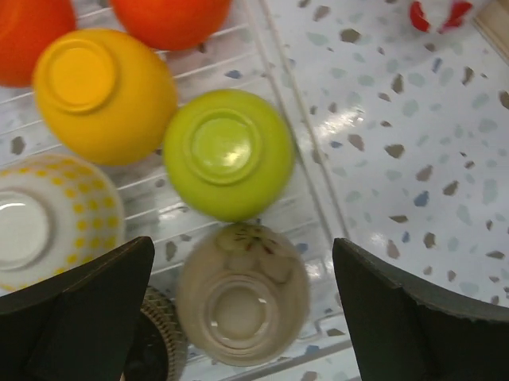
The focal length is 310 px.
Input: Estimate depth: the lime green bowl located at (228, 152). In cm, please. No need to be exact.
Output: 21 centimeters
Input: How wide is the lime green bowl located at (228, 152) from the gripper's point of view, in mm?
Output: 94 millimeters
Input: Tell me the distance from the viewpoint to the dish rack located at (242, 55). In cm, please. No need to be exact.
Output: 32 centimeters
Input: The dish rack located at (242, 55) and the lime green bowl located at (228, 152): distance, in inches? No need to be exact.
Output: 6 inches
